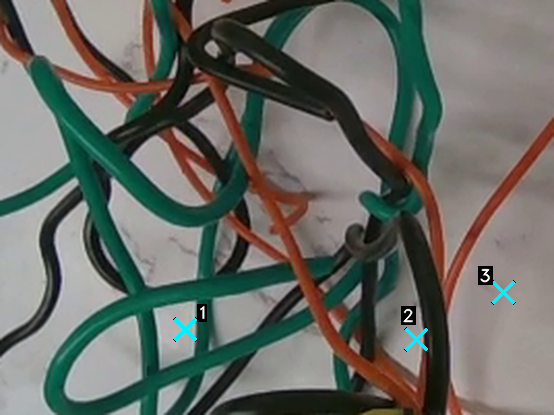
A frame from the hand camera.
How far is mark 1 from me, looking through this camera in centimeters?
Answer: 18.6 cm.
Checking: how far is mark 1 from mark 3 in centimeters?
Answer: 7.7 cm.
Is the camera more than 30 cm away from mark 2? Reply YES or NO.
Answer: NO.
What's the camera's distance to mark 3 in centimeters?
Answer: 13.6 cm.
